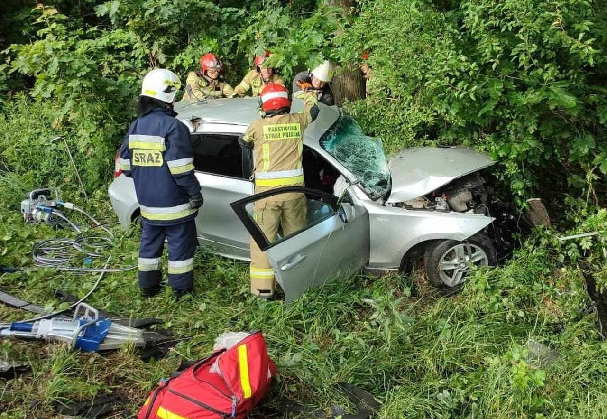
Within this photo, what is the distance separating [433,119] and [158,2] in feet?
16.1

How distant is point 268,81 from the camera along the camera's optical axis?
6.75 metres

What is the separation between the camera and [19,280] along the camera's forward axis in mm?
4953

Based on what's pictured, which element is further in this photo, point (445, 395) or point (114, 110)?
point (114, 110)

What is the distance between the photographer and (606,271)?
394cm

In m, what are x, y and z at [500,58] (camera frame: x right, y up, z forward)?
(1.53, 1.18, 4.09)

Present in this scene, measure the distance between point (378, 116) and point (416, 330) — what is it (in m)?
2.20

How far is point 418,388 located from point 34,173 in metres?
5.75

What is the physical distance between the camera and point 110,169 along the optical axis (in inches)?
267

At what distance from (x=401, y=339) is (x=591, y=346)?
49.5 inches

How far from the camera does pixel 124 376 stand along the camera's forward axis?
3611 mm

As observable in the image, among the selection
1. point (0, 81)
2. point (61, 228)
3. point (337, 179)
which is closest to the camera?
point (337, 179)

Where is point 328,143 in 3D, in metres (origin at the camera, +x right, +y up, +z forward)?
(0.22, 0.57, 4.55)

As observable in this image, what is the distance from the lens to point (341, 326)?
13.3 feet

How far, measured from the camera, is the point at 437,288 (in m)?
4.35

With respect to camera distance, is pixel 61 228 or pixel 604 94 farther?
pixel 61 228

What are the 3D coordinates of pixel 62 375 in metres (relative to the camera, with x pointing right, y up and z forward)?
(-1.59, -1.09, 3.47)

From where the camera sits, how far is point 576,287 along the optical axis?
4.05 m

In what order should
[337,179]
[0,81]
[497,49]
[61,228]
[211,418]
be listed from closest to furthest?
1. [211,418]
2. [497,49]
3. [337,179]
4. [61,228]
5. [0,81]

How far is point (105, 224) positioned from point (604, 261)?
498 cm

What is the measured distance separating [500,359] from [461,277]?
1054mm

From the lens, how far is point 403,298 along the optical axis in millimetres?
4180

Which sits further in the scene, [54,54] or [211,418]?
[54,54]
